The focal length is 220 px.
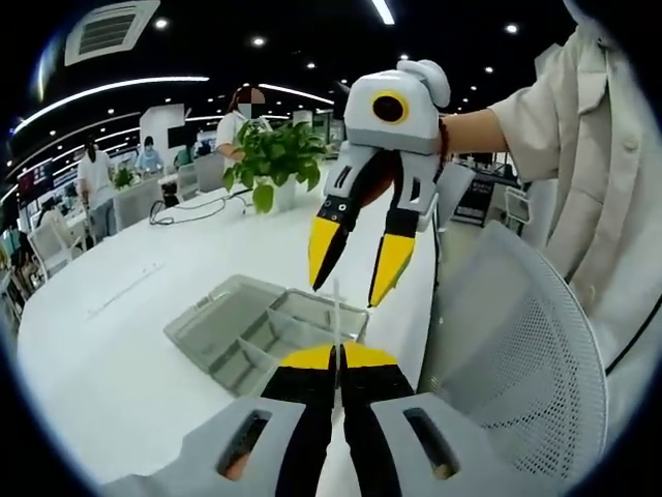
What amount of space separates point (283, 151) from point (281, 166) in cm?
5.1

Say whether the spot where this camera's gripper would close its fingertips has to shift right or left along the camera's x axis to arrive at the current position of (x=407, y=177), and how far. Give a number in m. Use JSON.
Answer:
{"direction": "right", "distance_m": 0.051}

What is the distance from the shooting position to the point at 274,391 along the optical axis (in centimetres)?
6.2

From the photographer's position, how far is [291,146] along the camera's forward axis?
0.611 m

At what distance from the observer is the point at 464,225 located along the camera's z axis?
2.611 meters

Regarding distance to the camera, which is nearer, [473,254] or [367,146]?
[367,146]

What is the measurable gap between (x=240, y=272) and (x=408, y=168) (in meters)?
0.364

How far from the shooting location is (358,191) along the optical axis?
17.0cm

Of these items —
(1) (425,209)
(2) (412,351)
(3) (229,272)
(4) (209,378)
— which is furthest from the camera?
(3) (229,272)

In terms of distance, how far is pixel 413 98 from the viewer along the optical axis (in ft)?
0.394

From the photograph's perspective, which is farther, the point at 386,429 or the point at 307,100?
the point at 307,100

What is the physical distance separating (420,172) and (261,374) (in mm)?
265

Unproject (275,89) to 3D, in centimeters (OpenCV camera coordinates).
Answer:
(-146.1, -381.8, 411.3)

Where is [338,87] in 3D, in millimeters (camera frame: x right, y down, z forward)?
(25, -1565, 1717)

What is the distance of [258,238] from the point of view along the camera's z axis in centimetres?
53.9

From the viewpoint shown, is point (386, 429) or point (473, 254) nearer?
point (386, 429)

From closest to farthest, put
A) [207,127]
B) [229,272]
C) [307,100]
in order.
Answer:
[229,272]
[207,127]
[307,100]

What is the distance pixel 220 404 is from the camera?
170mm

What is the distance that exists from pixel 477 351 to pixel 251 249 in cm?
48.0

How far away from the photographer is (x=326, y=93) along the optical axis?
15.085 ft

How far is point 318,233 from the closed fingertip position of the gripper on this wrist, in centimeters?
8.0

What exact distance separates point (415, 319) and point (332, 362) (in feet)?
0.804

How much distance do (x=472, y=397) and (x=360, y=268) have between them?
30.6 cm

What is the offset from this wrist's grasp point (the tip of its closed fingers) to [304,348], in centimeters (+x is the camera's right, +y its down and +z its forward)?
(-4.4, 6.9, 13.9)

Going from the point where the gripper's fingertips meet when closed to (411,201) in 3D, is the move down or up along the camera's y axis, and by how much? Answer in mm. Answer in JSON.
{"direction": "up", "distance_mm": 92}

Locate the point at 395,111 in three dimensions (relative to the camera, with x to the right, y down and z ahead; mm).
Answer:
(43, -99, 131)

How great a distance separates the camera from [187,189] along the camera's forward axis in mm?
2190
